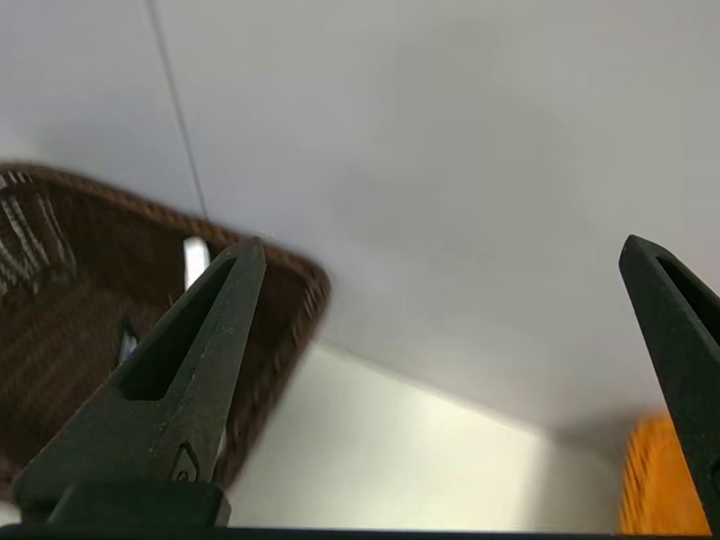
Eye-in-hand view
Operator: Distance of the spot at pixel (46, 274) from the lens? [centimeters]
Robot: 45.1 centimeters
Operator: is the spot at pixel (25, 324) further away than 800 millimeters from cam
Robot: nope
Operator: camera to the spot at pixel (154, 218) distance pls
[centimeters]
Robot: 38.0 centimeters
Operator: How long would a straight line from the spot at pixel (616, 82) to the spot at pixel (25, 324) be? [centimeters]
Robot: 46.1 centimeters
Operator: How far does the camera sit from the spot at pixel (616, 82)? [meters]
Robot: 0.196 meters
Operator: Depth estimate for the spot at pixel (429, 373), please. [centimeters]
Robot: 40.5 centimeters
